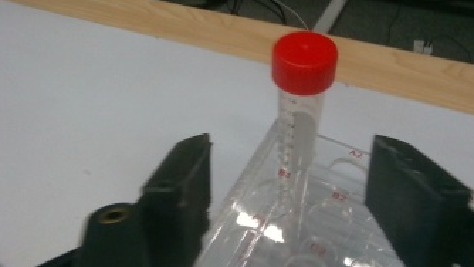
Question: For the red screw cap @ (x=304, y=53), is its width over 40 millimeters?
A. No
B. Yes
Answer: A.

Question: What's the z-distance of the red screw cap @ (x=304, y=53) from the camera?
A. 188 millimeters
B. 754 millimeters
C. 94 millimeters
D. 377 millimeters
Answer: C.

